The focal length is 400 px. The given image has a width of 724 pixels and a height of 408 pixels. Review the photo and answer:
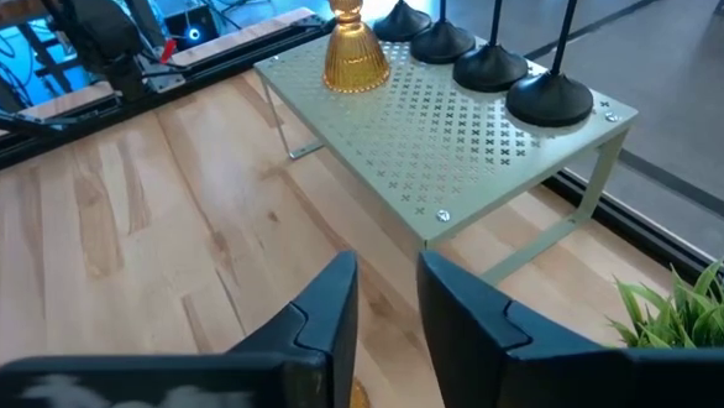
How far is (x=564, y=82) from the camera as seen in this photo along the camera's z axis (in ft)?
1.06

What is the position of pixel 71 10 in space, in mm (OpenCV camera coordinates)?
(-412, -274, 557)

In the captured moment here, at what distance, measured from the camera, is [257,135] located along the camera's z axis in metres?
0.59

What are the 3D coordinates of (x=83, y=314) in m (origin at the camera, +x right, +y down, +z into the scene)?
(-0.293, 0.117, 0.413)

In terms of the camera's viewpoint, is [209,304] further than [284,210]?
No

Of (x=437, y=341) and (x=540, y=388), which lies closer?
(x=540, y=388)

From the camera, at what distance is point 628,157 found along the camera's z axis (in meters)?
1.63

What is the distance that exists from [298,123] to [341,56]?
23.4 cm

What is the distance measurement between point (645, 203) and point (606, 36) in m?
1.28

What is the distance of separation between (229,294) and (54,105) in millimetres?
581

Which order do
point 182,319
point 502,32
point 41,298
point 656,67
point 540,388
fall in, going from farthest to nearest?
1. point 502,32
2. point 656,67
3. point 41,298
4. point 182,319
5. point 540,388

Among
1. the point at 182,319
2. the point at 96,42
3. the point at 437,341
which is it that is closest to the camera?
the point at 437,341

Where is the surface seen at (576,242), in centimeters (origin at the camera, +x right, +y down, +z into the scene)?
(21.5, 3.9, 40.6)

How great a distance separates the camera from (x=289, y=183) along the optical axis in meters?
0.51

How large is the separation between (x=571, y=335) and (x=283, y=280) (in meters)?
0.38

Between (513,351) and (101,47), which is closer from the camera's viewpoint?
(513,351)

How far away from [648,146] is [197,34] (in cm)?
223.2

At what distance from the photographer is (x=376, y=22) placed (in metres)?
0.47

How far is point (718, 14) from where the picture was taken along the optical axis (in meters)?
2.27

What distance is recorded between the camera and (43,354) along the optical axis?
1.269ft

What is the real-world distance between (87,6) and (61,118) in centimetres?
20.7

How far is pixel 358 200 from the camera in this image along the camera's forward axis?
18.90 inches

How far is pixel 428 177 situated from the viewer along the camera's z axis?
0.30 metres
